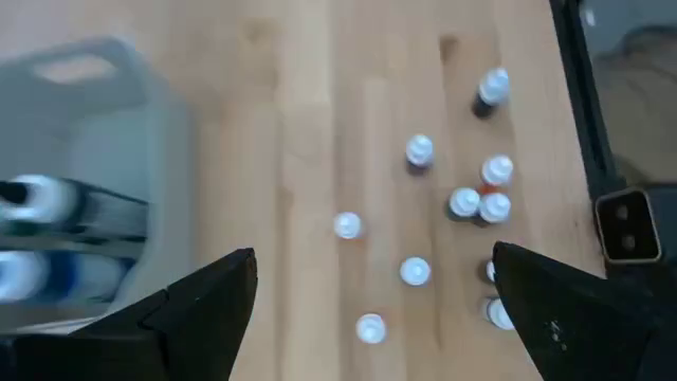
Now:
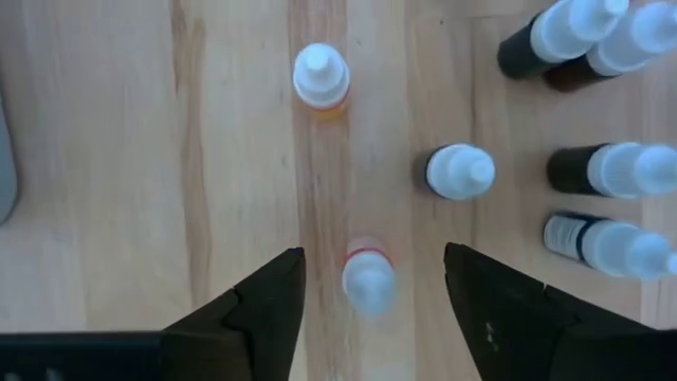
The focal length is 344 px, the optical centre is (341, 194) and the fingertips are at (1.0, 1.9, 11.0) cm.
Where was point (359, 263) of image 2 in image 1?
[366, 322]
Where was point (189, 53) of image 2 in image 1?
[284, 211]
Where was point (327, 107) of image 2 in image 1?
[350, 238]
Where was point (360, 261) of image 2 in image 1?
[366, 320]
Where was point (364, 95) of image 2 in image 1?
[373, 230]
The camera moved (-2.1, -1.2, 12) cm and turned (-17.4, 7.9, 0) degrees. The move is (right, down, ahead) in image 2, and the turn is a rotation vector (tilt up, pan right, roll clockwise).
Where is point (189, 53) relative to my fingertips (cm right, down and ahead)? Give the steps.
Same point in image 1: (284, 211)
Lens distortion: small
Corrected for the turn = (284, 211) rotated by (17.4, -7.9, 0) degrees = (231, 103)
Parallax in y = 103 − 53 = 50 px
Pixels from centre = 103 − 194 = -91 px
Depth = (focal length × move down − pixels from centre × move ahead) / parallax = (344 × (-1.2) − (-91) × 12) / 50 = (-412.8 − (-1092)) / 50 = 679.2 / 50 = 13.6 cm
Right of the camera = (x − centre x) × depth / focal length = (189 − 341) × 13.6 / 344 = -6.0 cm
Down from the camera = (y − centre y) × depth / focal length = (53 − 194) × 13.6 / 344 = -5.6 cm
From the fingertips = (right, down, depth) − fingertips = (-6.0, -5.6, 13.6) − (1.0, 1.9, 11.0) = (-7.0, -7.5, 2.6) cm
Would the fingertips close on that exact spot? no
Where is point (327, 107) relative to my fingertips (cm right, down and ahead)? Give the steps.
Same point in image 1: (350, 238)
Lens distortion: small, but the point shifts too little to triangulate reliably
Depth ≈ 10.9 cm
Right of the camera = (x − centre x) × depth / focal length = (327 − 341) × 10.9 / 344 = -0.4 cm
Down from the camera = (y − centre y) × depth / focal length = (107 − 194) × 10.9 / 344 = -2.8 cm
From the fingertips = (right, down, depth) − fingertips = (-0.4, -2.8, 10.9) − (1.0, 1.9, 11.0) = (-1.4, -4.7, -0.1) cm
Would the fingertips close on that exact spot? no
